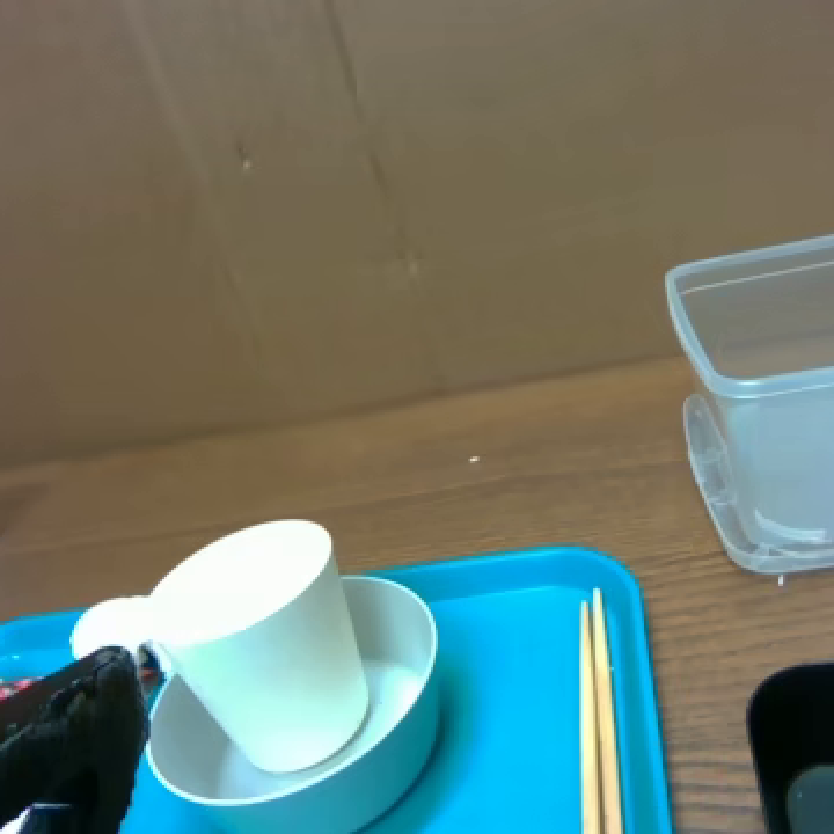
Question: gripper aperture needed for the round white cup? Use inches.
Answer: 2.6in

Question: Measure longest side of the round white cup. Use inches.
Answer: 4.0in

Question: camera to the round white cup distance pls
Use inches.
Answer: 11.1in

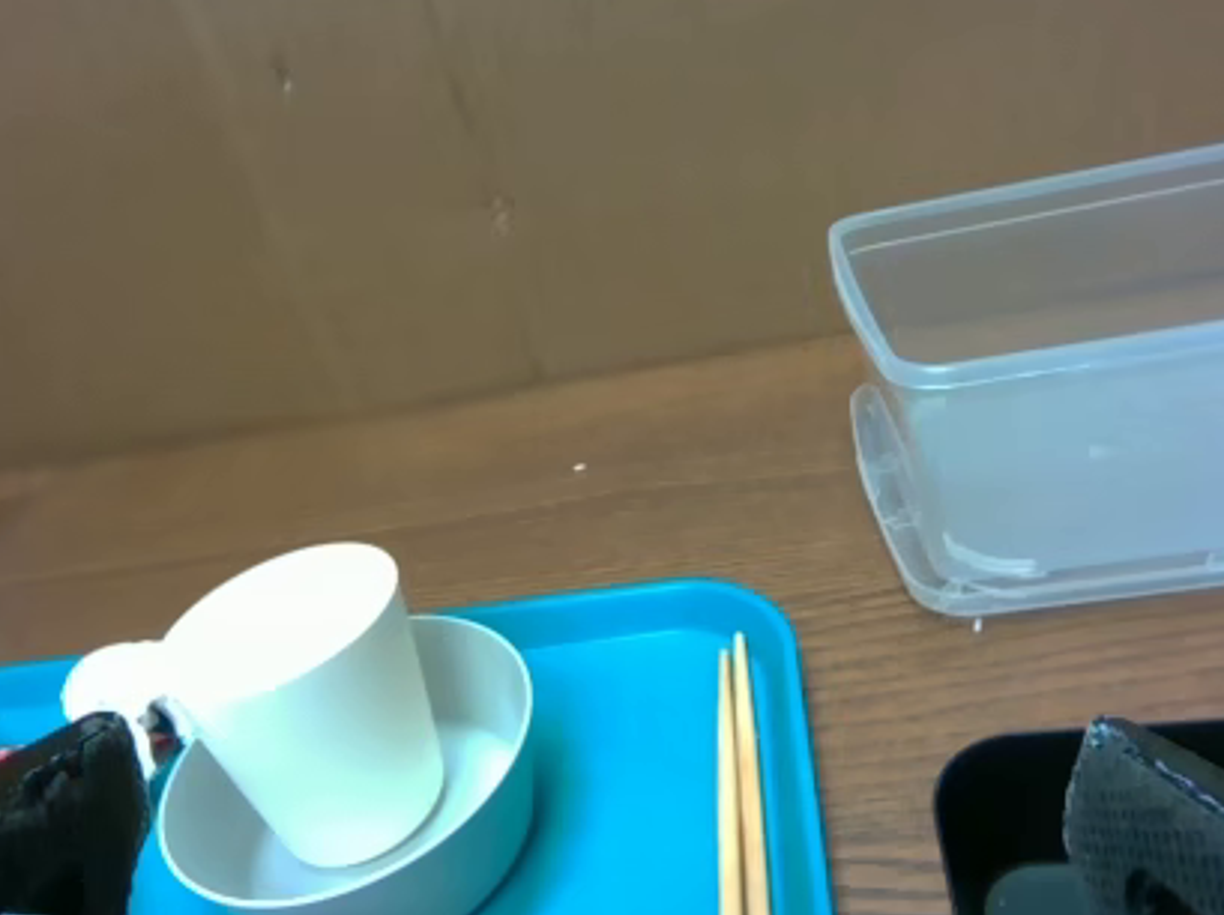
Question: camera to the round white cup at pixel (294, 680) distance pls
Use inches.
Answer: 10.7in

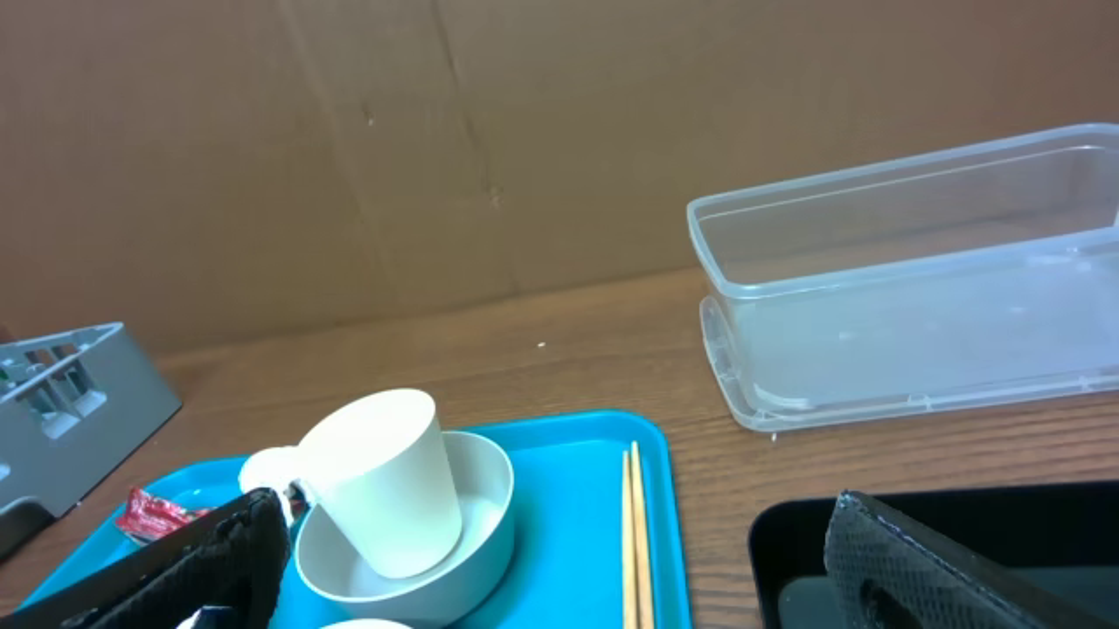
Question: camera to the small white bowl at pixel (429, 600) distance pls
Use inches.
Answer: 10.5in

